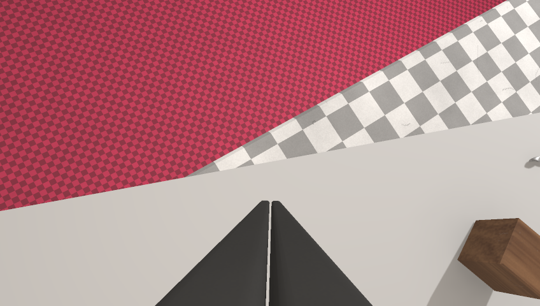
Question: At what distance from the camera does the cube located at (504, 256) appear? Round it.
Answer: Approximately 16 cm

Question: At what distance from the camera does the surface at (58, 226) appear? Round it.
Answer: Approximately 14 cm

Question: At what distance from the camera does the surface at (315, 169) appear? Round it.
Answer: Approximately 18 cm

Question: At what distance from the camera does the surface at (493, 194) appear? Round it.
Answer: Approximately 20 cm

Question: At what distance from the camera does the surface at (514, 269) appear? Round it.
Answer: Approximately 16 cm

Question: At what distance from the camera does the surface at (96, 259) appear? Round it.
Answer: Approximately 14 cm

